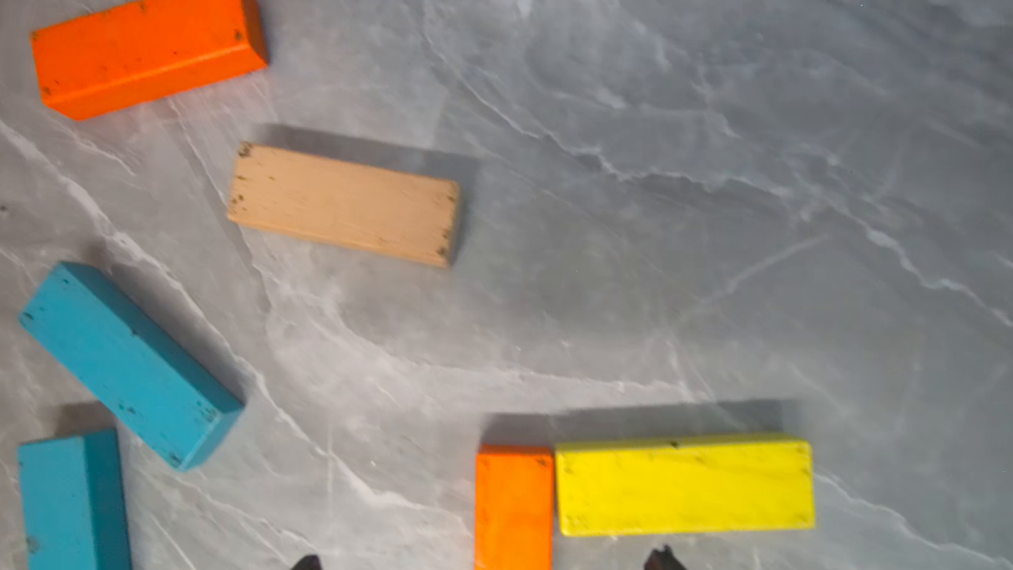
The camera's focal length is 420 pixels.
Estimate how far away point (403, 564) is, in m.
0.176
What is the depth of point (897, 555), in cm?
16.4
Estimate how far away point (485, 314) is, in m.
0.176
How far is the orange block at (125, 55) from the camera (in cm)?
17.5
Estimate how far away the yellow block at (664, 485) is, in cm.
15.0
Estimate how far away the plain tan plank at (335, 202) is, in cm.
17.0
